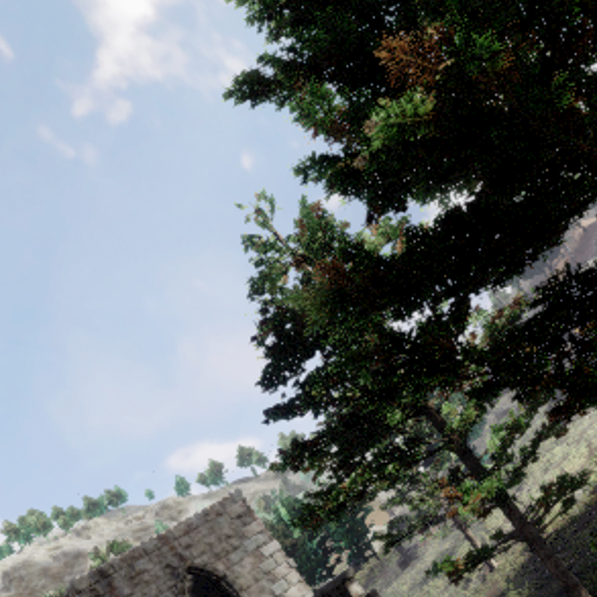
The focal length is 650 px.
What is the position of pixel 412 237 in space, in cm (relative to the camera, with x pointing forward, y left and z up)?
(479, -85, 41)

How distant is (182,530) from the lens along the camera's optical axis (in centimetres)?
2027

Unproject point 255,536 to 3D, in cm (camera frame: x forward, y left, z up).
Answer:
(2081, 139, -797)

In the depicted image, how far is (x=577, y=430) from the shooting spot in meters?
28.8

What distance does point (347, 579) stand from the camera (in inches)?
616

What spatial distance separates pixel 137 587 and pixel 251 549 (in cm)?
371

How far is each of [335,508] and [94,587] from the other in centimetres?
1023

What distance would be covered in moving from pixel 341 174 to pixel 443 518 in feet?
35.9

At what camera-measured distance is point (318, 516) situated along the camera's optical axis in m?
12.6

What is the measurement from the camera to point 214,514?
68.8ft

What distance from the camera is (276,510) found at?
67408 mm

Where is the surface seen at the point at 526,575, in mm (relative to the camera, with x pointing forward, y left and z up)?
(17737, -6737, -8216)

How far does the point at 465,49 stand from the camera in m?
3.04

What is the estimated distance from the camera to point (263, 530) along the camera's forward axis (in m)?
21.1

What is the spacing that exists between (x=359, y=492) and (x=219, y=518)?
402 inches

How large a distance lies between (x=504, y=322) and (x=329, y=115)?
9.26 meters

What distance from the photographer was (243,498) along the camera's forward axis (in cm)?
2171
